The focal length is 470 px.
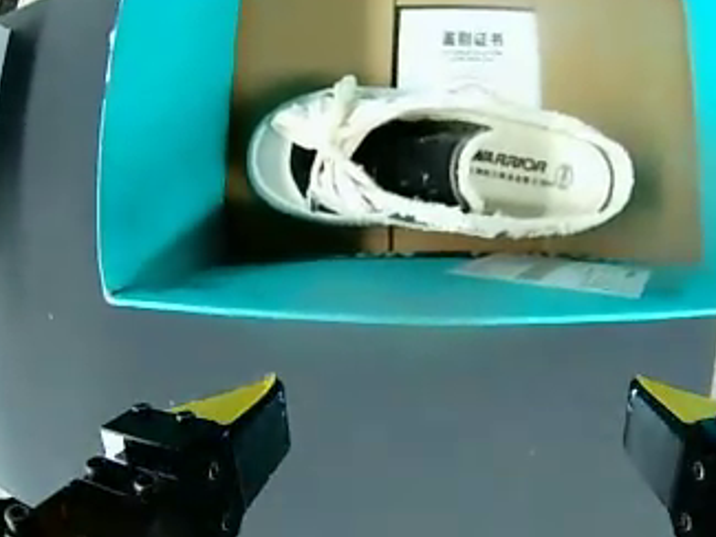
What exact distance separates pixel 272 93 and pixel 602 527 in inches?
18.94

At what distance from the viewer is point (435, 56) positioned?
0.329 meters

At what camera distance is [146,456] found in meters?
0.078

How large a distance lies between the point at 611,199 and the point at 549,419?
0.184m

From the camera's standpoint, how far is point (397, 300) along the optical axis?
0.687ft

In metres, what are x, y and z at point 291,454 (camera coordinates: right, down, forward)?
(-0.064, 0.164, 0.388)

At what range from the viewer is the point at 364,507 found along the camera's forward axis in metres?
0.381

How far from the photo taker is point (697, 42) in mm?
267

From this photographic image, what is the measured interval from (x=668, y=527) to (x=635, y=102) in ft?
1.316

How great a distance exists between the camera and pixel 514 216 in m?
0.257

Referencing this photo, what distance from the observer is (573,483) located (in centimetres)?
34.0

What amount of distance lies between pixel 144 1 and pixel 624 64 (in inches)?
13.82

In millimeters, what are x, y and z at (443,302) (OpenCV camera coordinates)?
(37, 15, 202)

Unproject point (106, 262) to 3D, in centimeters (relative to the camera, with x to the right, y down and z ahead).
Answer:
(-14.0, 0.0, 23.1)

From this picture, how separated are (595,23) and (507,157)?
0.165 metres

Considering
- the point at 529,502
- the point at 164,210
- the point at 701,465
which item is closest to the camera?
the point at 701,465

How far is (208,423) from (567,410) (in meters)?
0.321

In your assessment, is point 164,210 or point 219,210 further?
point 219,210

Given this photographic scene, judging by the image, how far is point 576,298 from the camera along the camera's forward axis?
20.2 cm

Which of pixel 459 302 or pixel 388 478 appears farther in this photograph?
pixel 388 478

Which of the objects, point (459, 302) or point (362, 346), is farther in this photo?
point (362, 346)

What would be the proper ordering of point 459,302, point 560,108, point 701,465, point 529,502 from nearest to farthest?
point 701,465, point 459,302, point 560,108, point 529,502

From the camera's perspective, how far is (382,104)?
0.843ft
